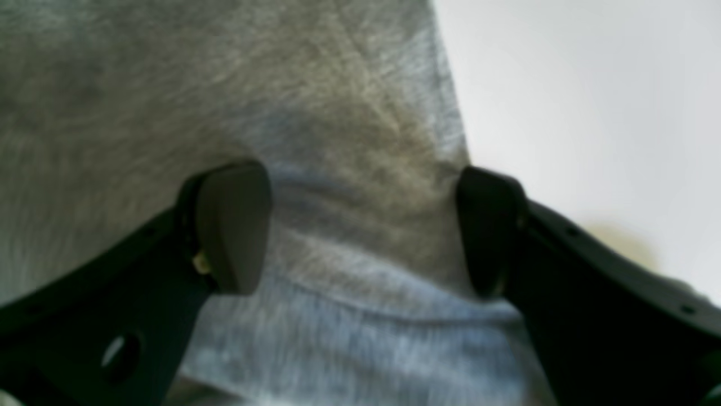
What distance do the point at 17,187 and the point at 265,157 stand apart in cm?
8.1

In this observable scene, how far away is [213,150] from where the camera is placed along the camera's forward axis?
0.10 m

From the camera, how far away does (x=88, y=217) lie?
4.04 inches

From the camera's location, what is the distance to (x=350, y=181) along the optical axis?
0.331ft

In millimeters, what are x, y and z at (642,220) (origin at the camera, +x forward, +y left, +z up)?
(138, -127, -8)

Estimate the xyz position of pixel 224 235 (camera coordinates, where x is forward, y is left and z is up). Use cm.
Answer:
(7.6, 3.4, -0.8)

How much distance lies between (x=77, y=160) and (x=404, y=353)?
128 mm

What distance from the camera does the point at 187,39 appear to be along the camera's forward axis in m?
0.10

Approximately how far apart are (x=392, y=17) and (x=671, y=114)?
132 millimetres

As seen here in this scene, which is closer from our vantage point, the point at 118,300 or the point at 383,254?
the point at 118,300

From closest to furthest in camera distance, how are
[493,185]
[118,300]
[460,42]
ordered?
1. [118,300]
2. [493,185]
3. [460,42]

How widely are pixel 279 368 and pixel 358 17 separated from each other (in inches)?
4.73

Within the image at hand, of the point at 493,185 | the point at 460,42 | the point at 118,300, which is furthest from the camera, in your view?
the point at 460,42

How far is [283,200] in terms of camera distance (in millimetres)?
103

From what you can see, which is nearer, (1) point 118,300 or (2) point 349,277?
(1) point 118,300

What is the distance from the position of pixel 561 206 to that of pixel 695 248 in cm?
7.4

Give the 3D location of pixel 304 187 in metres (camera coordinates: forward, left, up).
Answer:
(0.102, 0.019, 0.005)

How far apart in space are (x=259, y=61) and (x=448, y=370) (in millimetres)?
124

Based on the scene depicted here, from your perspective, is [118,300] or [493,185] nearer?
[118,300]

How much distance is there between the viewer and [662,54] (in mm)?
130

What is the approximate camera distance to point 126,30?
9.9 cm

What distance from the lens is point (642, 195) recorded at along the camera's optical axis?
13.7 cm

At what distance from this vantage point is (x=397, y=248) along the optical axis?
0.342ft
